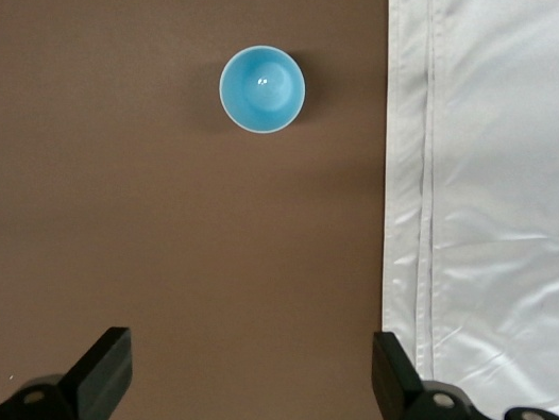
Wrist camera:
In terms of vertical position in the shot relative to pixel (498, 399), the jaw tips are further up.
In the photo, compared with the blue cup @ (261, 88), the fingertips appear lower.
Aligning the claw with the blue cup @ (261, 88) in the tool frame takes 8 millimetres to the left and 151 millimetres up.
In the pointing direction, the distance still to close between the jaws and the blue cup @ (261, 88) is 290 millimetres.
